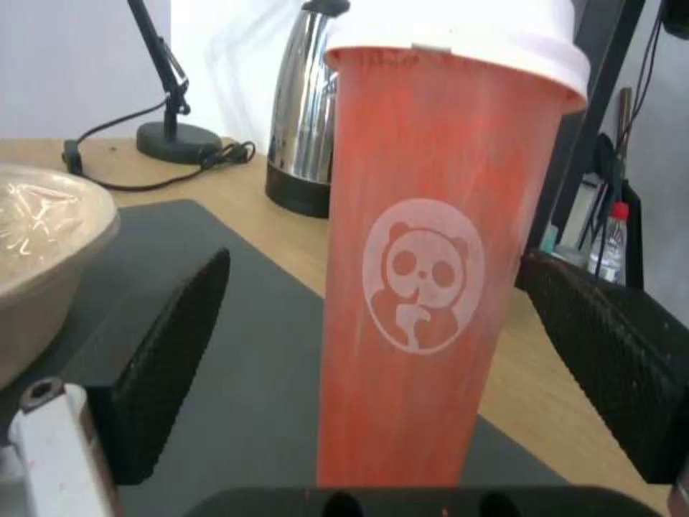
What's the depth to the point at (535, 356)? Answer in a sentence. I'd estimate 14.5 inches.
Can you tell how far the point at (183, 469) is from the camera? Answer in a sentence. It's about 7.6 inches away.
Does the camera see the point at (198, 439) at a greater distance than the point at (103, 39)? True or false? false
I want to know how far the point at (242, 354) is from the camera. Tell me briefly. Depth: 10.7 inches.
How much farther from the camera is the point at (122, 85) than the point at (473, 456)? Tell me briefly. About 26.3 inches further away.
